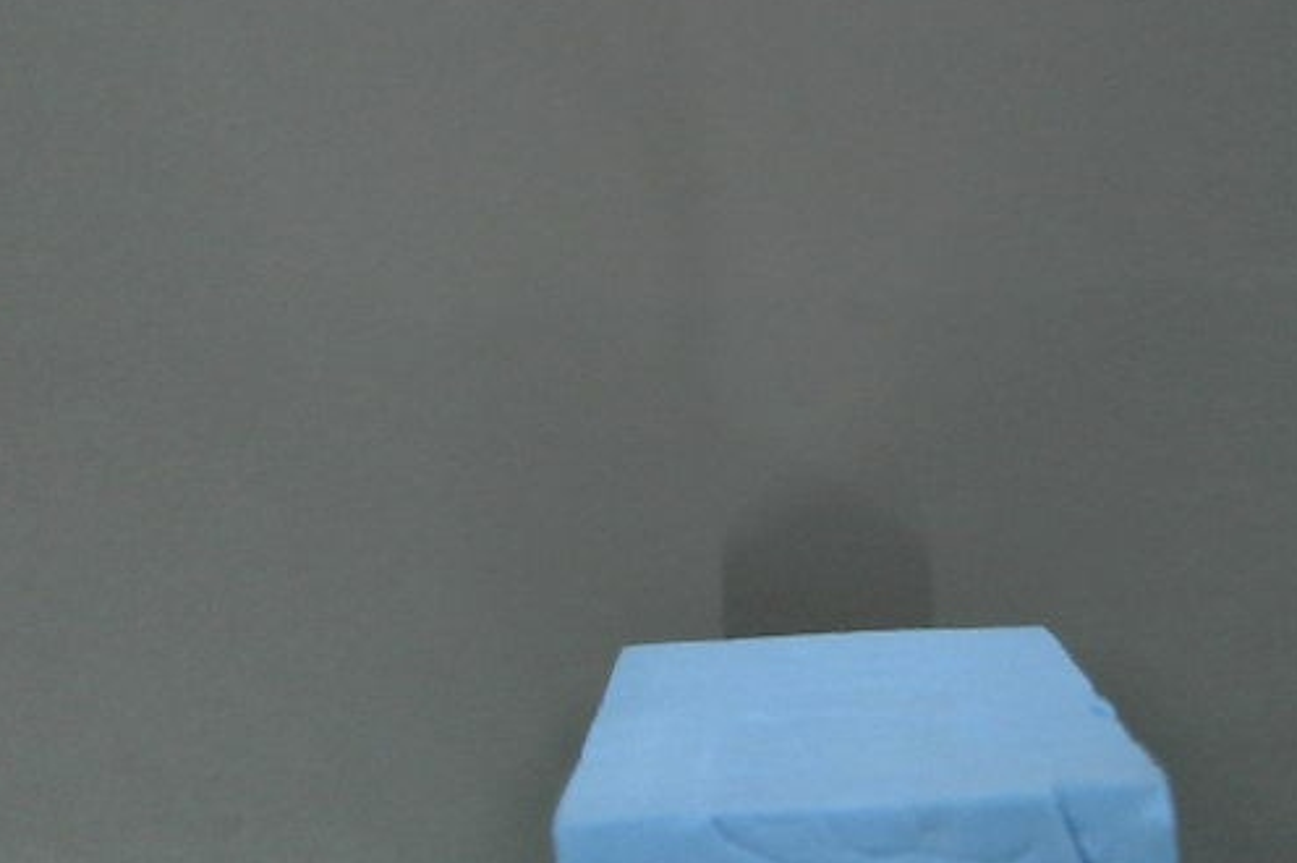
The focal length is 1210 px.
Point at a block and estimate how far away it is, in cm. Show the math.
Position in the image: (900, 775)
Opposite edges: (573, 776), (1162, 776)
Size in pixels = 1162 - 573 = 589 px
Physical size ~ 6.4 cm
Distance from the camera = focal length * physical size / size in pixels = 1210 * 6.4 / 589 = 13.1 cm
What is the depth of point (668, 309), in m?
0.199
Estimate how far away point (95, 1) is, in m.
0.198
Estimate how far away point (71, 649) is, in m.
0.199
